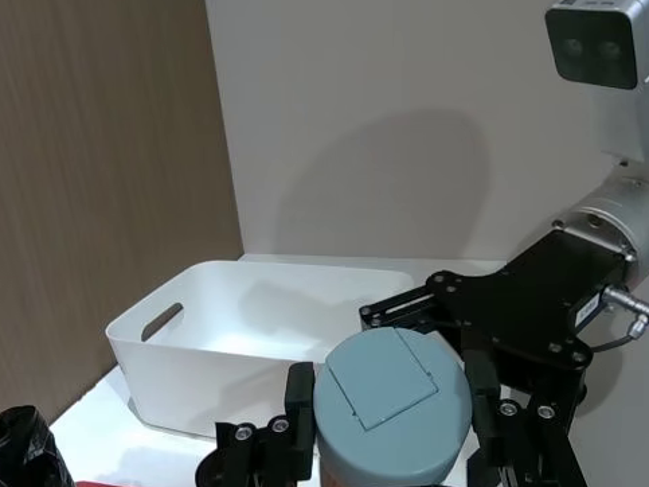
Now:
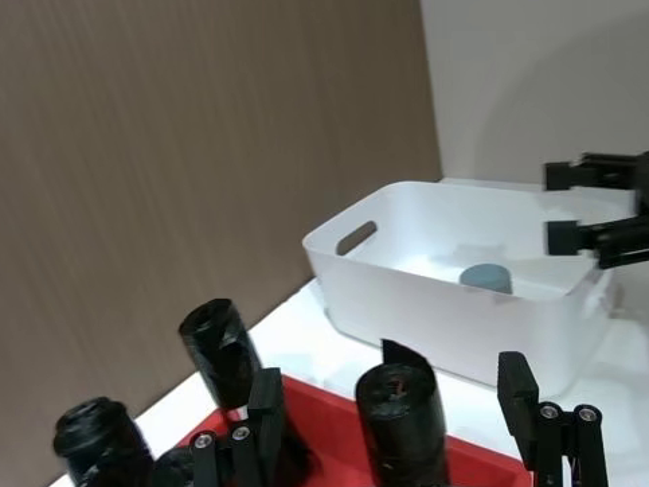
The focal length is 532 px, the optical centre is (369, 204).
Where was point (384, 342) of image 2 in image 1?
[218, 425]
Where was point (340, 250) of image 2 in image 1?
[145, 336]
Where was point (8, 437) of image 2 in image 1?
out of view
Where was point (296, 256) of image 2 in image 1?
[91, 347]
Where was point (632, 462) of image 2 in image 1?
out of view
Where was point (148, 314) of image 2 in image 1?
out of view
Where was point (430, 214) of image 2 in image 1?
[237, 291]
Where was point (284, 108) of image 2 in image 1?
[78, 190]
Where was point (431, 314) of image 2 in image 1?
[248, 391]
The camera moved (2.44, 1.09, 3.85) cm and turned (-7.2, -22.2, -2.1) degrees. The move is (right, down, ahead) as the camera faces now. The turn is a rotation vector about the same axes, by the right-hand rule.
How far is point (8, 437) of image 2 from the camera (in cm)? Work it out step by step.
In image 1: out of view, so can't triangulate
Depth by eye ≈ 43.8 cm
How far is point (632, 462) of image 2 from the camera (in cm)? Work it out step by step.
In image 1: out of view, so can't triangulate
Depth by eye ≈ 39.5 cm
